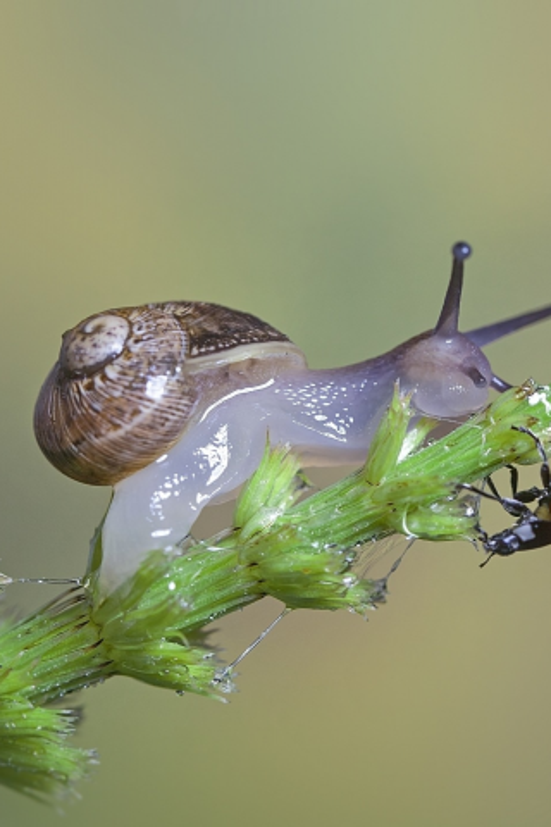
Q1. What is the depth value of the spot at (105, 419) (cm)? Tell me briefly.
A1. Roughly 6.3 centimeters from the viewpoint.

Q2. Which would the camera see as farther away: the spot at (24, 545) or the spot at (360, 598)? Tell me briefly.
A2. The farther one is the spot at (24, 545).

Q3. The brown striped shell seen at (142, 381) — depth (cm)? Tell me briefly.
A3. 6.4 centimeters or so.

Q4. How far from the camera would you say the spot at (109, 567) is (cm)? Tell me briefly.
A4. Maybe 5.7 centimeters.

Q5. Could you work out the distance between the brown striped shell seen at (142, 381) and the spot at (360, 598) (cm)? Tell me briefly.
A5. Close to 1.6 centimeters.

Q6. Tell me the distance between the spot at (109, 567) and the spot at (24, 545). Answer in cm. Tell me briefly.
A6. Best guess: 2.7 centimeters.

